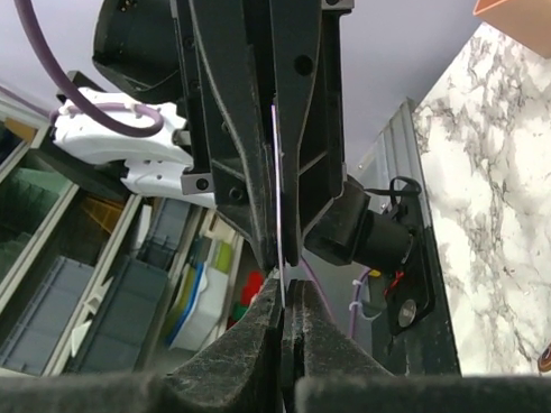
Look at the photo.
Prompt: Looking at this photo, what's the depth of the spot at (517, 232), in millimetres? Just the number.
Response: 399

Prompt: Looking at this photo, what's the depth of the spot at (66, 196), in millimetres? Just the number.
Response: 2582

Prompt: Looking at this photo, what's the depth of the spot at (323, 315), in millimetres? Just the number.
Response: 108

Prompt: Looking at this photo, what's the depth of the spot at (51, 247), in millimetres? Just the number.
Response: 2411

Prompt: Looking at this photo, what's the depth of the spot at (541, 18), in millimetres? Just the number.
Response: 394

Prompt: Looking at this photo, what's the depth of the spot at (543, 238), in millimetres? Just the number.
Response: 369

